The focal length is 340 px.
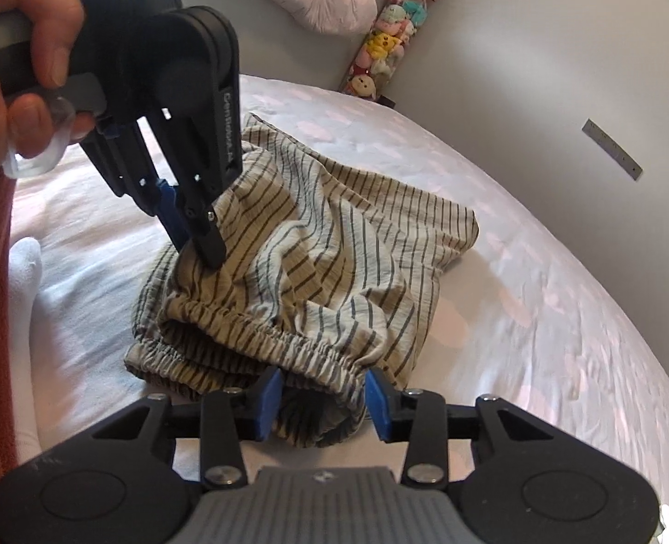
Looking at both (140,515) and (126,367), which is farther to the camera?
(126,367)

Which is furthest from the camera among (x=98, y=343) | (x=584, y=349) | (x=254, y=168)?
(x=584, y=349)

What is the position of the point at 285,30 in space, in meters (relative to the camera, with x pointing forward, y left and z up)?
(1.540, 0.251, 1.318)

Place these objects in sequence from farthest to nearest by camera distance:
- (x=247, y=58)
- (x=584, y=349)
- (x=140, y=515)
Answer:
(x=247, y=58)
(x=584, y=349)
(x=140, y=515)

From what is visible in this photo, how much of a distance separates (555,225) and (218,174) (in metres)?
1.986

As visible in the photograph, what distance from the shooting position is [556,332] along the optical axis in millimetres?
482

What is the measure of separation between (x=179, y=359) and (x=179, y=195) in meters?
0.085

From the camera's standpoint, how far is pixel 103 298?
0.675 ft

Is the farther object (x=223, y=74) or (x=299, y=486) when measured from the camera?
(x=223, y=74)

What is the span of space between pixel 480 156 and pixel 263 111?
1647 millimetres

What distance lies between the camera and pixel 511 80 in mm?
1617

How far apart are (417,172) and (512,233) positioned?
0.271 metres

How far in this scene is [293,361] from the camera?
145 millimetres

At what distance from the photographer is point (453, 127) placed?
188.6 centimetres

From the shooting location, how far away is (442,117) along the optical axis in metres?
1.912

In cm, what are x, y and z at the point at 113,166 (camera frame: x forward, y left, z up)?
(16.8, 12.8, 6.4)

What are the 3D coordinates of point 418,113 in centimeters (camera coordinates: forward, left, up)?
(198.8, -53.1, 100.1)

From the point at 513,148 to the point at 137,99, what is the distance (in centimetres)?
202.9

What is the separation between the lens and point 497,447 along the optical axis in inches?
2.42

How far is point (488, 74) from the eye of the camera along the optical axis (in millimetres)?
1684

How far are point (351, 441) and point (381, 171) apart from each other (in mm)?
475

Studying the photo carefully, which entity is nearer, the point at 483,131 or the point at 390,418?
the point at 390,418

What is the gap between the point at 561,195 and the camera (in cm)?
159.2
